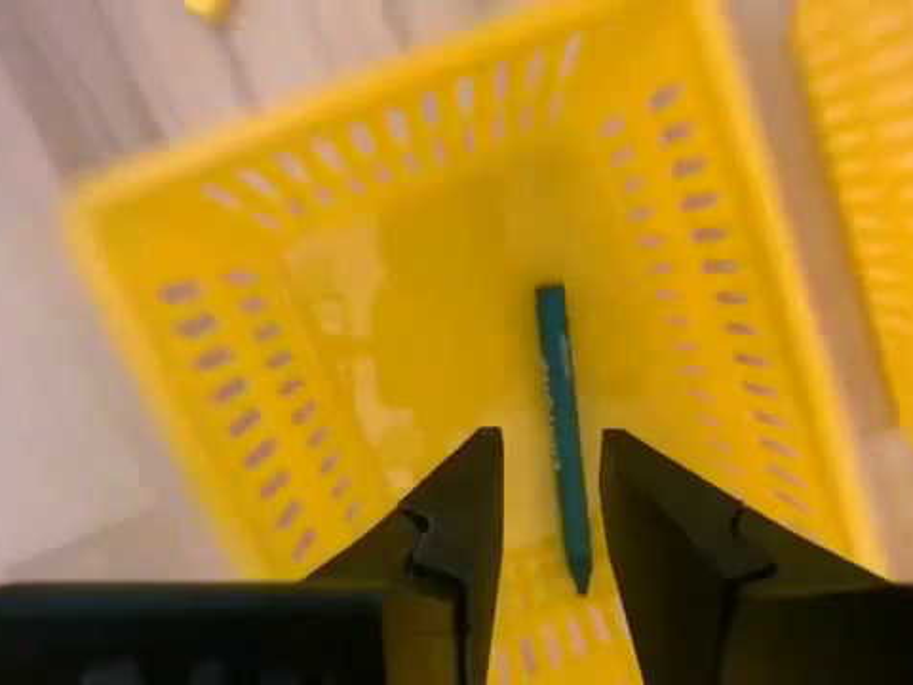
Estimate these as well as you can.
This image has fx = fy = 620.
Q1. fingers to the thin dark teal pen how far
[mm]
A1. Looks like 52 millimeters.

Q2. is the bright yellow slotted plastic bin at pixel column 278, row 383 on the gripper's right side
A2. No.

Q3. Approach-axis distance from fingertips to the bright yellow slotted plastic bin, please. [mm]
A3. 31 millimeters more.

